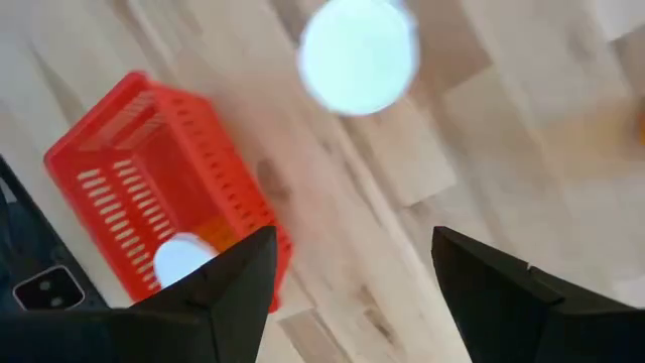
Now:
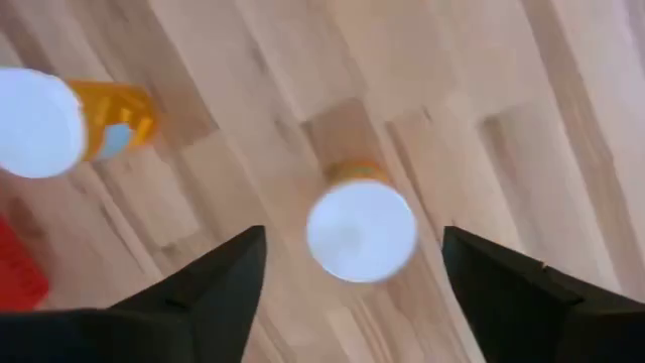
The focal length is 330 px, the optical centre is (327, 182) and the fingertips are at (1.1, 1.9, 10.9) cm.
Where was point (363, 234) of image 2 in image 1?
out of view
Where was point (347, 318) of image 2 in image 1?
out of view
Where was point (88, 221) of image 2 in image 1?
[332, 182]
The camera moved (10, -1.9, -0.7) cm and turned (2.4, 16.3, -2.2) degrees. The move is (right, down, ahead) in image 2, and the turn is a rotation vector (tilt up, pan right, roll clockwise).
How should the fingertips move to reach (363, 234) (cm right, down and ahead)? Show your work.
Same point in image 1: out of view, so can't triangulate
Depth by eye ≈ 13.5 cm
Right of the camera = (x - centre x) * depth / focal length = (363 - 327) * 13.5 / 330 = 1.5 cm
Down from the camera = (y - centre y) * depth / focal length = (234 - 182) * 13.5 / 330 = 2.1 cm
From the fingertips = (right, down, depth) - fingertips = (1.5, 2.1, 13.5) - (1.1, 1.9, 10.9) = (0.4, 0.2, 2.6) cm
Would the fingertips close on that exact spot? no
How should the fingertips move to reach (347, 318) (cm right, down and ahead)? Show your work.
Same point in image 1: out of view, so can't triangulate
Depth by eye ≈ 22.0 cm
Right of the camera = (x - centre x) * depth / focal length = (347 - 327) * 22.0 / 330 = 1.3 cm
Down from the camera = (y - centre y) * depth / focal length = (318 - 182) * 22.0 / 330 = 9.1 cm
From the fingertips = (right, down, depth) - fingertips = (1.3, 9.1, 22.0) - (1.1, 1.9, 10.9) = (0.2, 7.2, 11.1) cm
Would the fingertips close on that exact spot? no
